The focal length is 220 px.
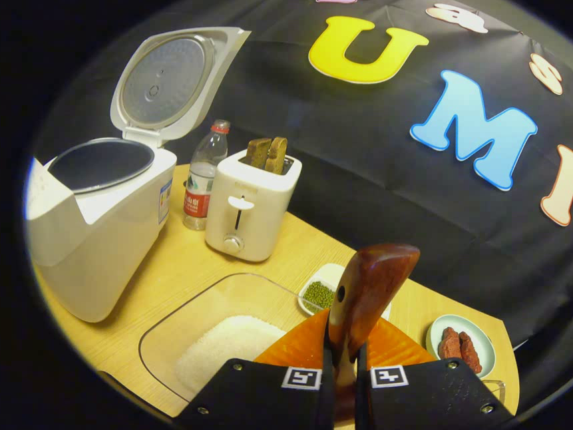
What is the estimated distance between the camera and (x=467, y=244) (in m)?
0.422

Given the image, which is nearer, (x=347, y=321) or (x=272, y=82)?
(x=347, y=321)

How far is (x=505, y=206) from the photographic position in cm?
34.9

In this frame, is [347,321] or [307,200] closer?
[347,321]

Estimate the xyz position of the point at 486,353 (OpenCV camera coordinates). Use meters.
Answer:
(0.363, 0.323, 0.189)

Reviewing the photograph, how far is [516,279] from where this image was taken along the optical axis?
333 mm

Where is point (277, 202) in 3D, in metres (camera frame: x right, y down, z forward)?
(-0.013, -0.020, 0.290)

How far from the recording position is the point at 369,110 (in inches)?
18.07

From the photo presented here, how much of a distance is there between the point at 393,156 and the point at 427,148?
0.094 m

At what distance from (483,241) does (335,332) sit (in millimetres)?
595

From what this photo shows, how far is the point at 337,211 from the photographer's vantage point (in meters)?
0.569

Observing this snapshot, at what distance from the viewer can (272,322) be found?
252 mm

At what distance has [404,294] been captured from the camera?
37.5 cm

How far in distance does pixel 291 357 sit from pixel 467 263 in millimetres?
612

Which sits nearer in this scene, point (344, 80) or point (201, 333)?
point (201, 333)

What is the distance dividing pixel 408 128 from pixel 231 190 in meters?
0.450

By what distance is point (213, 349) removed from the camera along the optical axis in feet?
0.589

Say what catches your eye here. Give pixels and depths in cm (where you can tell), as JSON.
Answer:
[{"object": "white toaster", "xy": [251, 203], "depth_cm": 28.7}, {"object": "wooden spoon", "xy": [363, 305], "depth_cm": 7.2}, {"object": "water bottle", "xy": [203, 176]}, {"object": "wooden table", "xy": [195, 263], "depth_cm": 31.0}, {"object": "clear tray", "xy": [182, 320]}]
